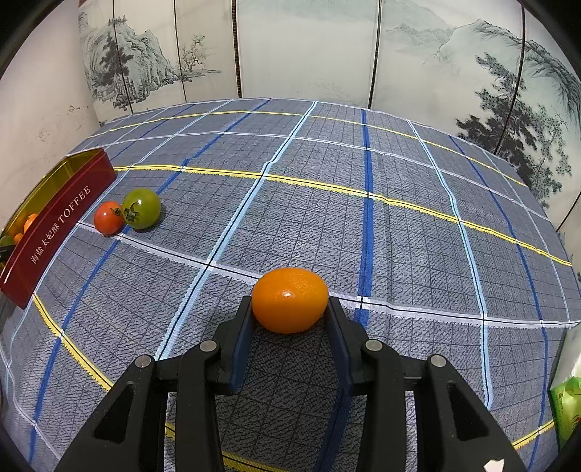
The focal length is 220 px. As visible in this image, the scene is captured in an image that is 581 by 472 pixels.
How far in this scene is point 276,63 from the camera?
1.954 feet

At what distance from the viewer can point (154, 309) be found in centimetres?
12.4

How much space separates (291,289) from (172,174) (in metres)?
0.211

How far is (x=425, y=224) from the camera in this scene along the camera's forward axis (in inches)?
6.75

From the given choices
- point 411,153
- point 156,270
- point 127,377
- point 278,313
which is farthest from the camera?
point 411,153

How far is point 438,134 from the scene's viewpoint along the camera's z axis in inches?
13.70

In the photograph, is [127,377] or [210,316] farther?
[210,316]

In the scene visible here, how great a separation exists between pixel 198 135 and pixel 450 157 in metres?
0.411

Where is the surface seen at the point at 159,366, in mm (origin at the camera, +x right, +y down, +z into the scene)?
(-50, 46, 66)

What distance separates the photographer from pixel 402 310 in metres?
0.123

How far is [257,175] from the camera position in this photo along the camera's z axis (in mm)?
215

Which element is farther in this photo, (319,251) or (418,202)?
(418,202)

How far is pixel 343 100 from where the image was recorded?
65.5 centimetres

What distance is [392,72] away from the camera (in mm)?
505

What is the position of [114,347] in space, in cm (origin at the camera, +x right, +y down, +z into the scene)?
(-11.6, 6.7, 10.3)

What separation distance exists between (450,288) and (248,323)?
0.467 feet

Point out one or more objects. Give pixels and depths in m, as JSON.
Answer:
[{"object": "grey checked tablecloth", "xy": [326, 225], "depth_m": 0.170}, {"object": "small red tomato", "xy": [107, 217], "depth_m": 0.151}, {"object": "oval orange citrus fruit", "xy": [289, 300], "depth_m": 0.099}, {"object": "small green tomato", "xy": [142, 207], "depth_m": 0.150}]

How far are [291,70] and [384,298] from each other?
812 mm
